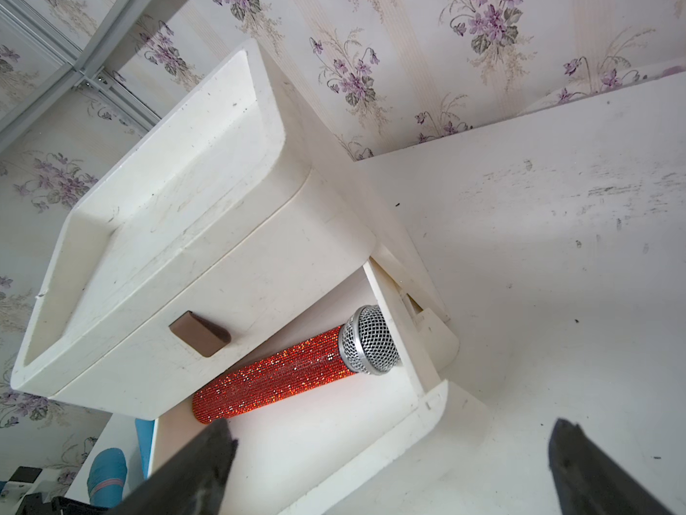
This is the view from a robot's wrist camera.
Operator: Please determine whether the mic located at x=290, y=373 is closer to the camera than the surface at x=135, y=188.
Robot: Yes
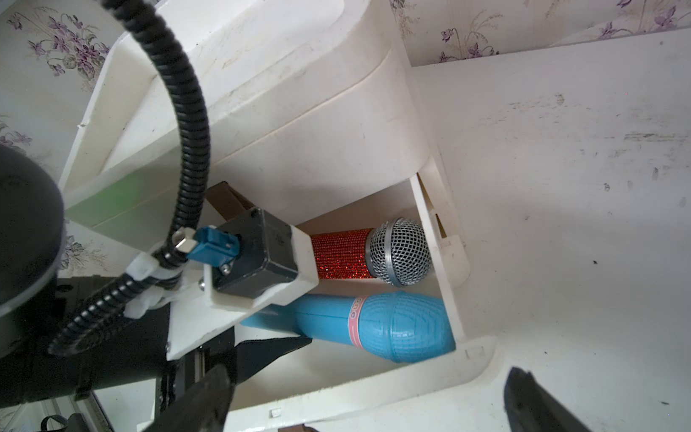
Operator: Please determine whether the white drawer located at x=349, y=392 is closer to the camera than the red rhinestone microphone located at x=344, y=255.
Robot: Yes
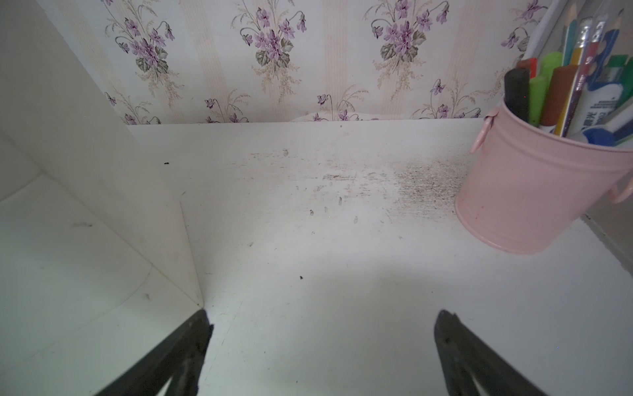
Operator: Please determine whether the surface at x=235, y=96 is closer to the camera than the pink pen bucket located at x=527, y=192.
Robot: No
